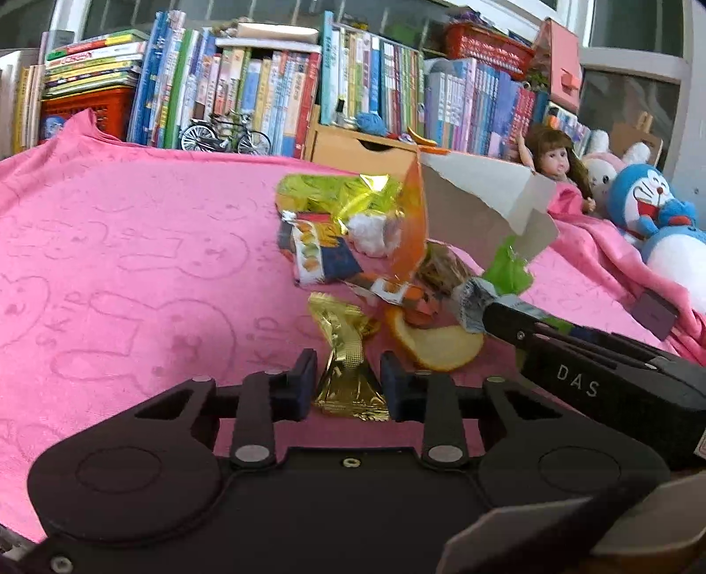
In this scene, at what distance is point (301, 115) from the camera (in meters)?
0.573

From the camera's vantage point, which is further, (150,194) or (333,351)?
(150,194)

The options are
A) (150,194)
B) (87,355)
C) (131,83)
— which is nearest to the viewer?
(87,355)

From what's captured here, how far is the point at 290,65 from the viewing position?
532 mm

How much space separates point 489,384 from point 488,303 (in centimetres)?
11.3

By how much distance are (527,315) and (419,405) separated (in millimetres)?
98

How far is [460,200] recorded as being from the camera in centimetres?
22.4

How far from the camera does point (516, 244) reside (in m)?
0.212

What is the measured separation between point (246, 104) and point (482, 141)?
1.709 feet

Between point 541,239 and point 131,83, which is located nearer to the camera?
point 541,239

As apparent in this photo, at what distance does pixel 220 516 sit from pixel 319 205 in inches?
11.13

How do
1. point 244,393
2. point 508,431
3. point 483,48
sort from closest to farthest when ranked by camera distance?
point 508,431 → point 244,393 → point 483,48

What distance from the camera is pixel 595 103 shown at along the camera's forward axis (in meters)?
0.669

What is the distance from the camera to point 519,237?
20.9 centimetres

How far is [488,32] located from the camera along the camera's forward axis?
541mm

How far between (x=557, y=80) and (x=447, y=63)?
12.04 inches

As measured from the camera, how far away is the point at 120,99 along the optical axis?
42.7 centimetres

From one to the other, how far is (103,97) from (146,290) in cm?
52.2

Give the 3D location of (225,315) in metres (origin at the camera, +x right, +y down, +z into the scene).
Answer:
(-0.076, 0.023, 0.190)

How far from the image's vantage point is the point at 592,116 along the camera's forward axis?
70.5cm

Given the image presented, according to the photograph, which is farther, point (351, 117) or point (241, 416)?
point (351, 117)

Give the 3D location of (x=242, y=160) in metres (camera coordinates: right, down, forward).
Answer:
(-0.191, -0.208, 0.534)

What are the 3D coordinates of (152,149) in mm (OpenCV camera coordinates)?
(-350, -229, 475)
